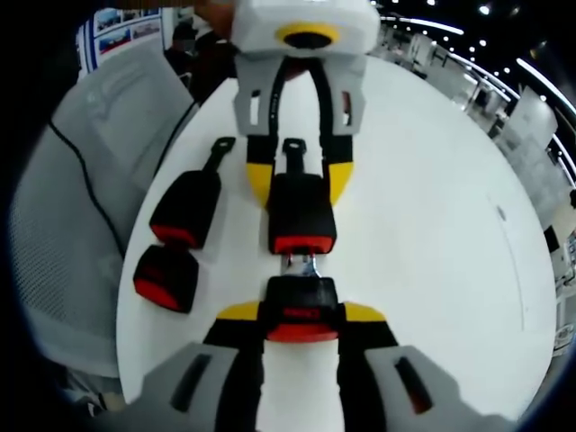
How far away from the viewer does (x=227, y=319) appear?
0.082 metres

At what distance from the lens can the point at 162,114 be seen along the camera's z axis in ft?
0.719

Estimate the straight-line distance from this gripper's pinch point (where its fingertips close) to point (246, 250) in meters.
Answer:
0.065

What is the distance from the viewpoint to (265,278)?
5.70 inches

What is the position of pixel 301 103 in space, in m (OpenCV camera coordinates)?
(0.013, -0.211, 0.300)

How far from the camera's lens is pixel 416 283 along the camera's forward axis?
0.487 feet

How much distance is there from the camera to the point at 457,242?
0.574 ft

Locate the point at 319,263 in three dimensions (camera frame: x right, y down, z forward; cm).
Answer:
(2.1, 3.6, 15.4)

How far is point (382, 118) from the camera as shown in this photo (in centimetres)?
30.7

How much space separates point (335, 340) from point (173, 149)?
0.297 m

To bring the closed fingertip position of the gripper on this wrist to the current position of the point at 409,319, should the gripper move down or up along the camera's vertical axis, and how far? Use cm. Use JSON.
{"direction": "down", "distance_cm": 2.7}

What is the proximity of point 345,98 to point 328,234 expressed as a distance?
0.329 ft

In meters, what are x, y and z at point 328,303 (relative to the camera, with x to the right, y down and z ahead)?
(0.023, 0.054, 0.114)

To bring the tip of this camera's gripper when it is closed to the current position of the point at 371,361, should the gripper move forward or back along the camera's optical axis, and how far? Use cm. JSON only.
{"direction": "back", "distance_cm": 7.5}

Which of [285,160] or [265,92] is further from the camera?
[285,160]

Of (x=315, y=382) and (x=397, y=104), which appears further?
(x=397, y=104)

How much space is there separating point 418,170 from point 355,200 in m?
0.138

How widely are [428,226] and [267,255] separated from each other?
0.183 meters

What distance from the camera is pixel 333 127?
123 mm

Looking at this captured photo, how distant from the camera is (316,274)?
137 millimetres

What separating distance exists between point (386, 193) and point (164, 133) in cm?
33.6

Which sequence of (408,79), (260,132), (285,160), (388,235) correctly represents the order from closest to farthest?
(260,132), (388,235), (285,160), (408,79)

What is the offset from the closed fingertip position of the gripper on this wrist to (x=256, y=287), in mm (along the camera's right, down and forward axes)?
(-34, -9, 15)

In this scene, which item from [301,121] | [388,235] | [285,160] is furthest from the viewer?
[301,121]

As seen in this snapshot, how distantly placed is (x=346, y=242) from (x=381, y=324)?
0.311ft

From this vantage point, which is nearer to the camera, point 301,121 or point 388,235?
point 388,235

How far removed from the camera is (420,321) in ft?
0.422
